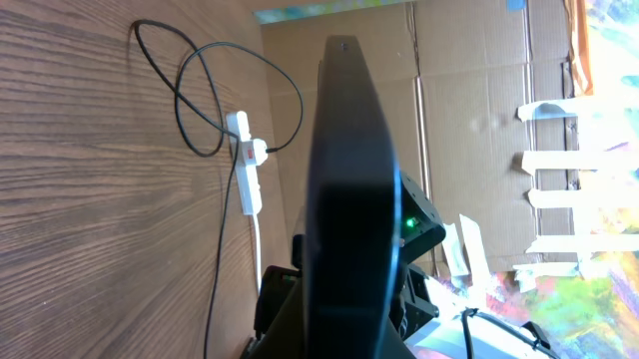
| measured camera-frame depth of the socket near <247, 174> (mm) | 633 |
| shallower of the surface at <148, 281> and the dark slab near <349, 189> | dark slab near <349, 189> |
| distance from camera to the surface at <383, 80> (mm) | 937 |
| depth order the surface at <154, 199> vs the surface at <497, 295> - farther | surface at <497, 295> |
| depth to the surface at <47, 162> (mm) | 246 |
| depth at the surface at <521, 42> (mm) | 887 |
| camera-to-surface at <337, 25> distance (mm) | 935 |
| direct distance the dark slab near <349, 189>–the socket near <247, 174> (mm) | 606 |
